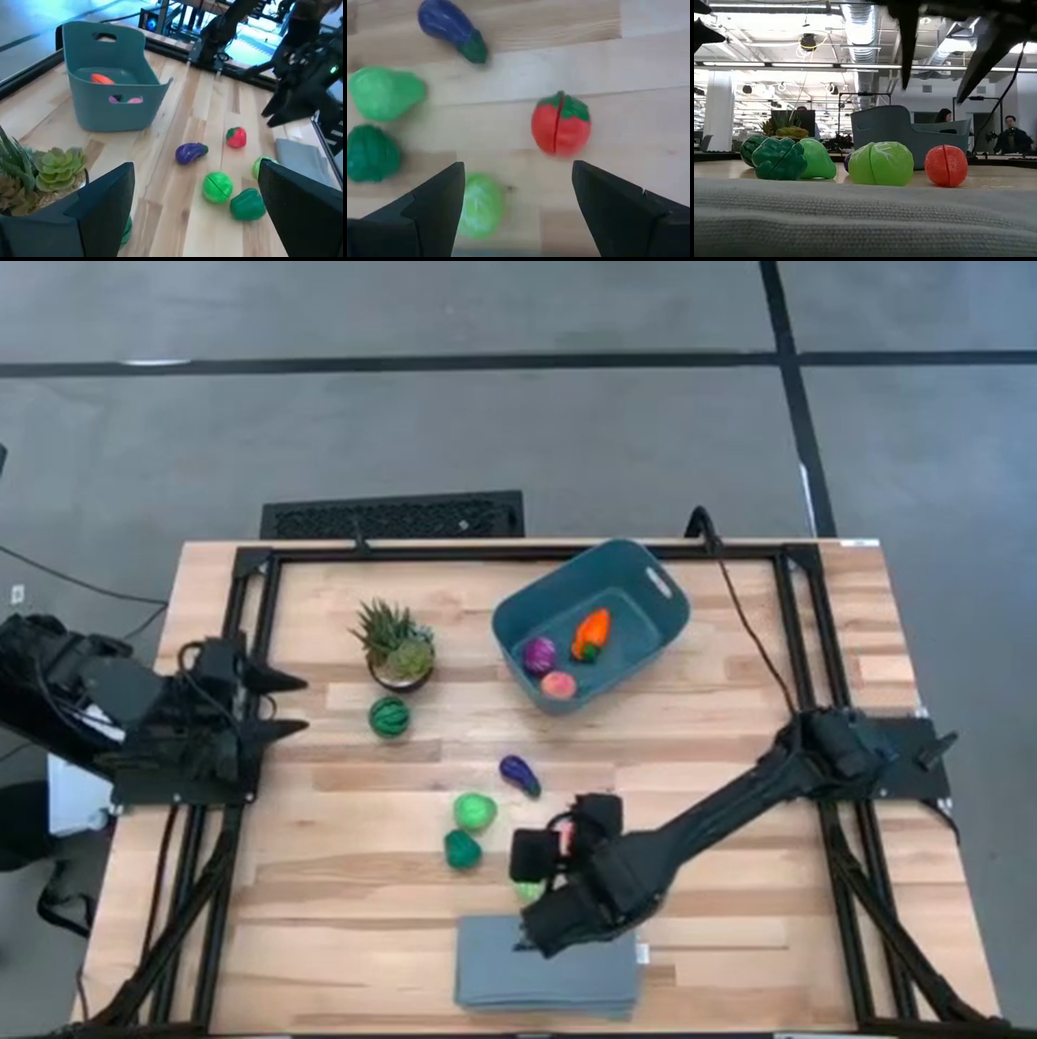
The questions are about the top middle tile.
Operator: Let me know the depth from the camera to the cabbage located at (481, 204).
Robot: 0.164 metres
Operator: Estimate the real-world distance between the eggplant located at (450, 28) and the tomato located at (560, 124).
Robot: 0.120 metres
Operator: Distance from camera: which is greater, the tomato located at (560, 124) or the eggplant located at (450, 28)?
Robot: The eggplant
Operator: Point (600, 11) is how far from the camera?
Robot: 0.199 metres
